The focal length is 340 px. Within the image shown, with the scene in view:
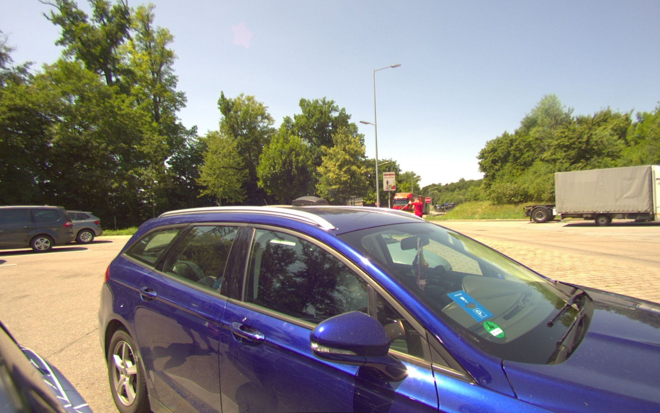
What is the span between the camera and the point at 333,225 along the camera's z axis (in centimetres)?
257

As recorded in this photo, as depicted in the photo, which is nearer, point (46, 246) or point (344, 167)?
point (46, 246)

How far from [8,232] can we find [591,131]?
44601 millimetres

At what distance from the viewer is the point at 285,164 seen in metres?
34.7

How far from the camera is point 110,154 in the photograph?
24.6 m

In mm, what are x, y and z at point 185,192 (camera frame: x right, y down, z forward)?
(-15420, -1406, 38019)

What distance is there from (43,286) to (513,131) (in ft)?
179

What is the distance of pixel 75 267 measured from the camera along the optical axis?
30.4ft

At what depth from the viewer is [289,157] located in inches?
1384

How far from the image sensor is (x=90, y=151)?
2581 centimetres

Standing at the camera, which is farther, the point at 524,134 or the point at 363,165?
the point at 524,134

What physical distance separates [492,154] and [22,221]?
49021 millimetres

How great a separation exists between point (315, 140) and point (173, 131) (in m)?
39.1

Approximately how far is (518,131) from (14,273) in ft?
181

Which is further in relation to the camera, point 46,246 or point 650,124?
point 650,124

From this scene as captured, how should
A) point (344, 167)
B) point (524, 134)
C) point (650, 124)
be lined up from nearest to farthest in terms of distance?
point (344, 167), point (650, 124), point (524, 134)

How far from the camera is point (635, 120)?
39.0 meters

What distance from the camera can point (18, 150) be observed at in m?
21.9

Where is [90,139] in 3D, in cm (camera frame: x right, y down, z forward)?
(-1842, -502, 2700)

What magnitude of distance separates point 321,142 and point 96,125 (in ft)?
161

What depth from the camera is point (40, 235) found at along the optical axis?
506 inches

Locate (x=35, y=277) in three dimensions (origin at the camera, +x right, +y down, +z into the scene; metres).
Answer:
(-6.59, 1.61, 7.82)

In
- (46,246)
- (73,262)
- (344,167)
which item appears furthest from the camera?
(344,167)
